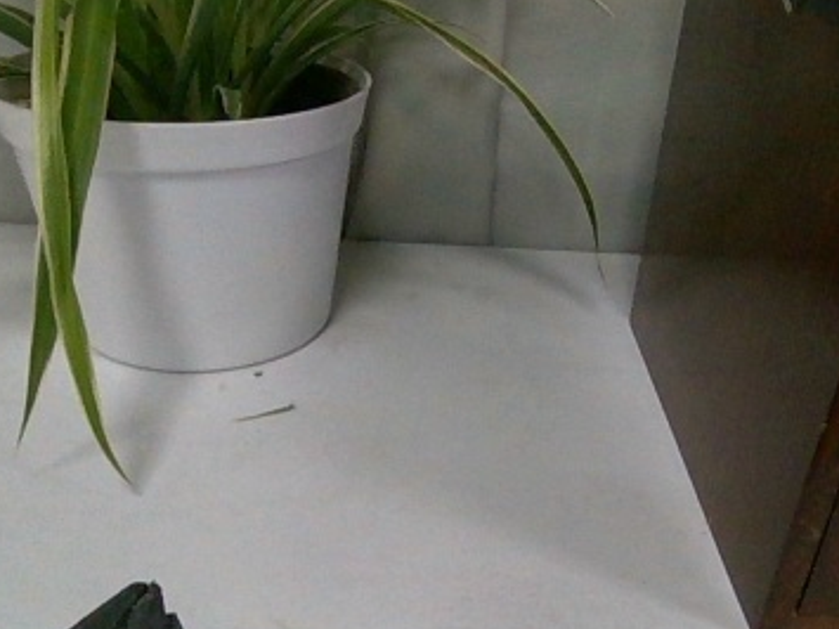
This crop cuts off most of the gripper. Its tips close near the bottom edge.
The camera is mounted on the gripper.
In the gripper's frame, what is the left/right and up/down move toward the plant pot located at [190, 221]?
13.0 centimeters left, 5.6 centimeters down.
